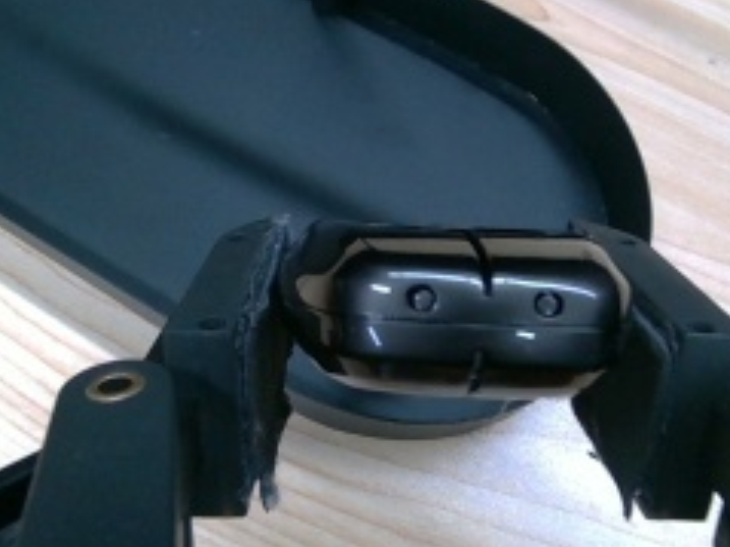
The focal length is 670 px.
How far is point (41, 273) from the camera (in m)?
0.217
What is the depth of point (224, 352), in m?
0.072
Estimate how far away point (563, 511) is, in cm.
19.9
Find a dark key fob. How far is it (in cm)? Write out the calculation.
Pixel: (450, 313)
Edges: (284, 302), (619, 320)
Span in pixels = √((619 - 284)² + (320 - 302)²) = 335 px
Real span ≈ 4.1 cm
Depth = focal length × real span / span in pixels = 670 × 4.1 / 335 = 8.2 cm
